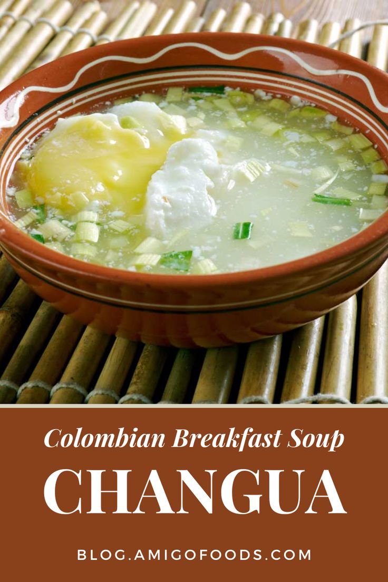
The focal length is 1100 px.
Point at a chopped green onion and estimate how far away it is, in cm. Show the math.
Pixel: (331, 200)
Edge pixels: (312, 197), (350, 203)
Size in pixels = √((350 − 312)² + (203 − 197)²) = 38 px
Physical size ≈ 1.5 cm
Depth = focal length × physical size / size in pixels = 1100 × 1.5 / 38 = 43.4 cm
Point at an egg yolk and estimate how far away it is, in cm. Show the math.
Pixel: (100, 161)
Edge pixels: (28, 183), (184, 136)
Size in pixels = √((184 − 28)² + (183 − 136)²) = 163 px
Physical size ≈ 6.5 cm
Depth = focal length × physical size / size in pixels = 1100 × 6.5 / 163 = 43.9 cm
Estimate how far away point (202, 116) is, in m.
0.485
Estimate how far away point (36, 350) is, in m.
0.431
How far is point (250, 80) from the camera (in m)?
0.494
